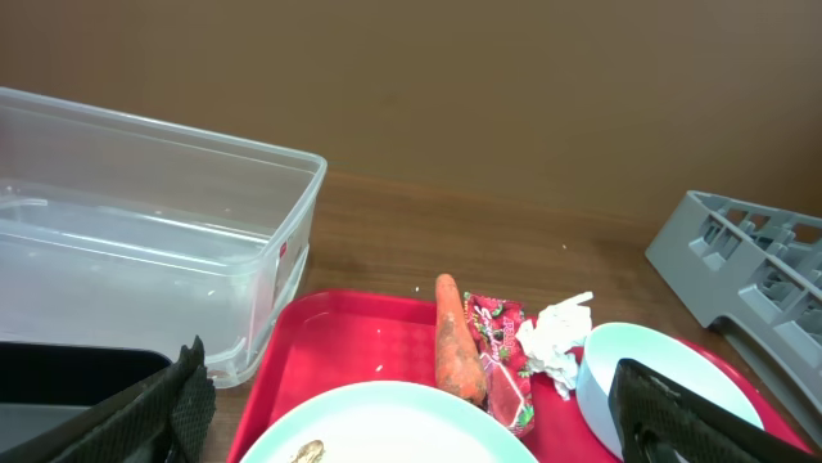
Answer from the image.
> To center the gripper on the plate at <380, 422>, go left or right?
Left!
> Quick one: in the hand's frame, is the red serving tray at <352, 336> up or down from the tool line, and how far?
The up/down offset of the red serving tray at <352, 336> from the tool axis, in the gripper's own frame, is 0.151 metres down.
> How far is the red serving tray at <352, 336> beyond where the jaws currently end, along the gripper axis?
0.194 metres or so.
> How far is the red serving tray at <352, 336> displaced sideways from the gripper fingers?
Roughly 0.048 metres left.
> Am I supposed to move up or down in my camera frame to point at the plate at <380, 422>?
Shift down, then it points at the plate at <380, 422>.
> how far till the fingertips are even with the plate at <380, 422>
That'd be 0.113 metres.
